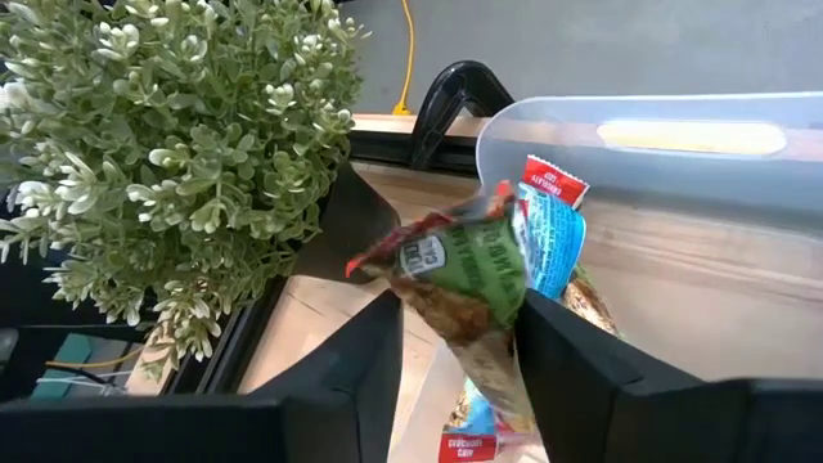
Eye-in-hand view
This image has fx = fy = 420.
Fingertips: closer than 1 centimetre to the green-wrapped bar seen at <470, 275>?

no

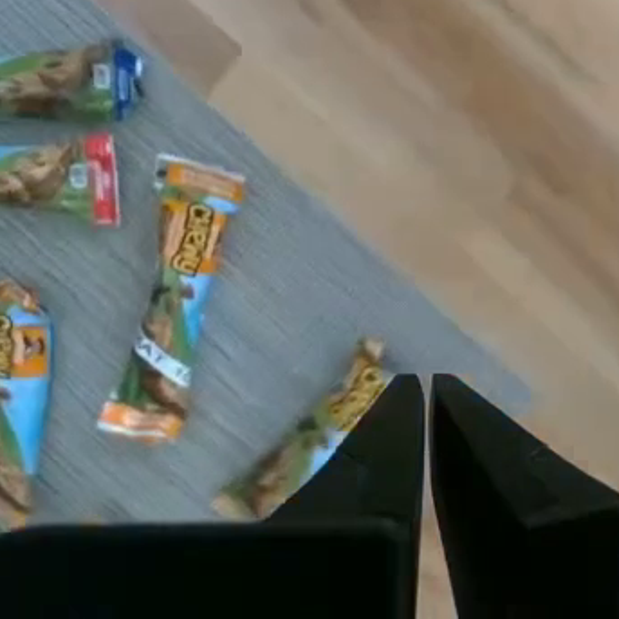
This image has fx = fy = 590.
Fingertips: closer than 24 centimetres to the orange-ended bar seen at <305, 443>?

yes

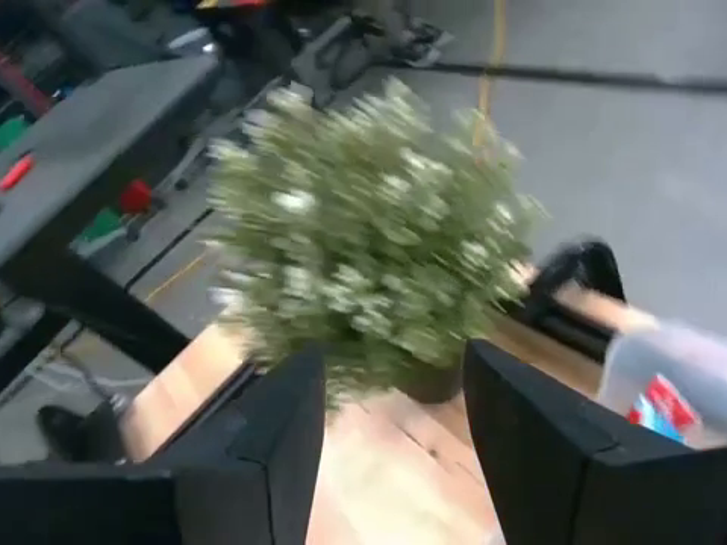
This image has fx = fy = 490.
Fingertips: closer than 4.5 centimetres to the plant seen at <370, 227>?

no

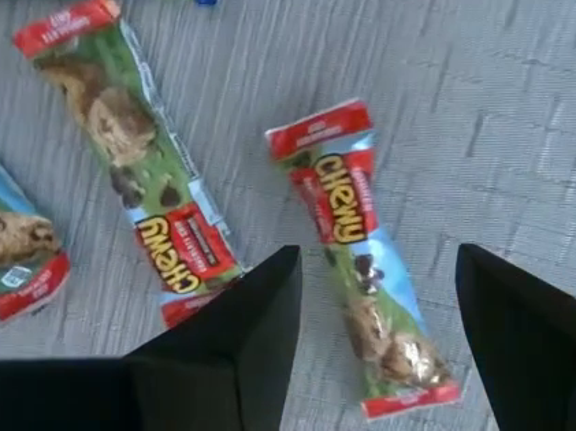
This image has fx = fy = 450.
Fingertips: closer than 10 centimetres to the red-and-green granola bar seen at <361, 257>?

yes

